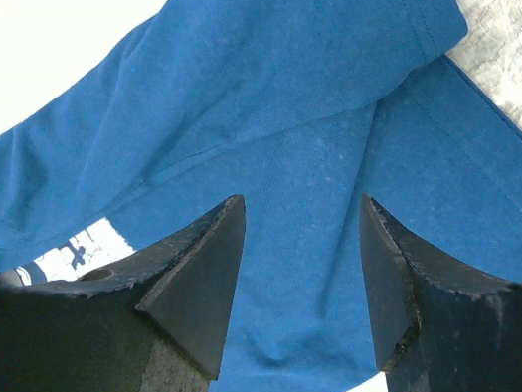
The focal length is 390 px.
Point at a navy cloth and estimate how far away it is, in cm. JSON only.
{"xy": [291, 83], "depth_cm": 21.4}
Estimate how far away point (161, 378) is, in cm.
7.5
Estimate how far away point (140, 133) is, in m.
0.225
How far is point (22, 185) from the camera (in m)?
0.258
